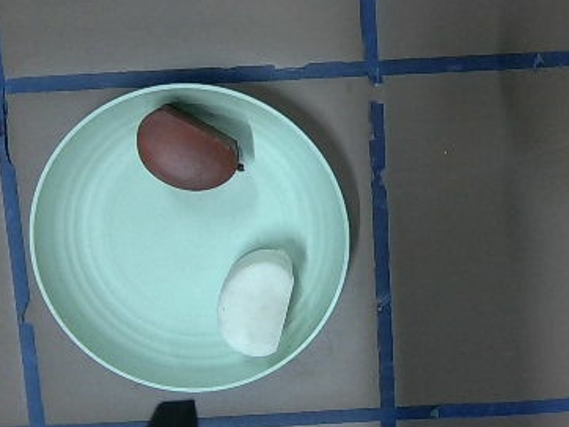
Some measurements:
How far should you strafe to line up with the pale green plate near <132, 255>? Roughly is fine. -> left by 17 centimetres
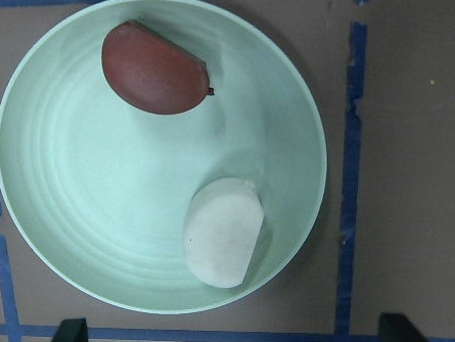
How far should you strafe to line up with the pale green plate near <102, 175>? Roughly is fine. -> left by 7 centimetres
